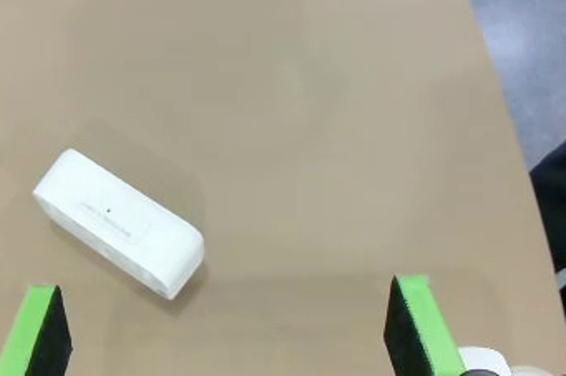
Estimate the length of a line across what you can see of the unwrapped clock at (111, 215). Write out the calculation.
Physical size ≈ 13.8 cm
Endpoints: (46, 170), (193, 273)
Size in pixels = sqrt((193 - 46)^2 + (273 - 170)^2) = 179 px
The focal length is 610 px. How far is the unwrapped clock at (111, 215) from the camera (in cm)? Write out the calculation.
Distance = focal length * physical size / size in pixels = 610 * 13.8 / 179 = 47.0 cm
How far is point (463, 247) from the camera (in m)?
0.505
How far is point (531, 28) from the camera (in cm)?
191.1
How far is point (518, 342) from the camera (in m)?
0.457
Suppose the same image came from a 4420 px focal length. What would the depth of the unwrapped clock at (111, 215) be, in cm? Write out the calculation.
Distance = focal length * physical size / size in pixels = 4420 * 13.8 / 179 = 340.8 cm
